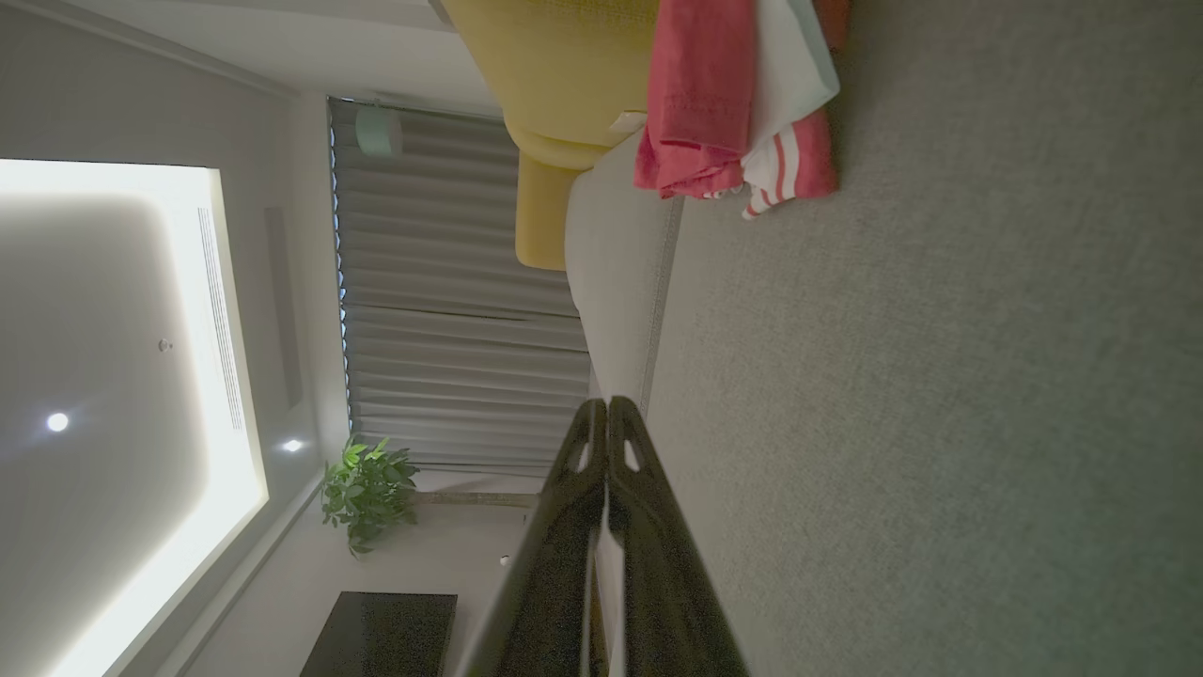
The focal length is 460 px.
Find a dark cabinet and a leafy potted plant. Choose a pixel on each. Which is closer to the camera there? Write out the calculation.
Dark cabinet: at (385, 635), depth ≈ 259.7 cm
Leafy potted plant: at (368, 491), depth ≈ 333.3 cm
Comparison: 259.7 < 333.3
Closer: dark cabinet
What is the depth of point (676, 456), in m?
0.335
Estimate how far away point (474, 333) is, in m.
3.969
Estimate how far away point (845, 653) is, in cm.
16.3
